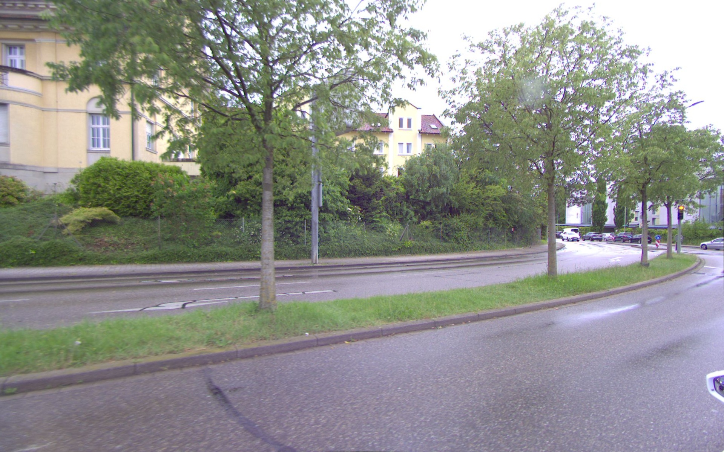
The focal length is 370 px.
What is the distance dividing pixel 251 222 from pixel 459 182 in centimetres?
1367

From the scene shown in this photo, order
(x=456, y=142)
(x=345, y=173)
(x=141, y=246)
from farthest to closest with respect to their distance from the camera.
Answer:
(x=141, y=246) → (x=456, y=142) → (x=345, y=173)

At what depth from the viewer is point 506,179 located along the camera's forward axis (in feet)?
33.5

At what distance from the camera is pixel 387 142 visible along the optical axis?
647 cm

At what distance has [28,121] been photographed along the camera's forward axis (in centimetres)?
1776

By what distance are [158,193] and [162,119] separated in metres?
9.08

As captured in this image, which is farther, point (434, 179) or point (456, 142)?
point (434, 179)

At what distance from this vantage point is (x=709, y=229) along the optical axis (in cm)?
4847

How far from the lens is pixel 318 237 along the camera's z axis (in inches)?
698

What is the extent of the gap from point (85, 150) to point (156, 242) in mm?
8524

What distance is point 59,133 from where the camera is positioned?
18404 millimetres

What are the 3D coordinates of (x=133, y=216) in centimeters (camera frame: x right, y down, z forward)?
(-940, -48, 1506)

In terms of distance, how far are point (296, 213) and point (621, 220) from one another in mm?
76368

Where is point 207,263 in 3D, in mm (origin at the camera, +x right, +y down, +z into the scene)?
(-5724, 1210, 13501)

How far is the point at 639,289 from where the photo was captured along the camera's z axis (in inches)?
381

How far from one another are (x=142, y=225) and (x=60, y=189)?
12.3 feet

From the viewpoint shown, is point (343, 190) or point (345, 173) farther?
point (343, 190)

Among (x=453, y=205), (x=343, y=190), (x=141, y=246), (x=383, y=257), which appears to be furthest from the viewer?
(x=453, y=205)

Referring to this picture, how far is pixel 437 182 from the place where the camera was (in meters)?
23.9

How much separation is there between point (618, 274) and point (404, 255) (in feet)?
31.2

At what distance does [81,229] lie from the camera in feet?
45.4

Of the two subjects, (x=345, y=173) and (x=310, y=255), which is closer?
(x=345, y=173)

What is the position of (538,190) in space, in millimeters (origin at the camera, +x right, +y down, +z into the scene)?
(4864, -1042, 10392)
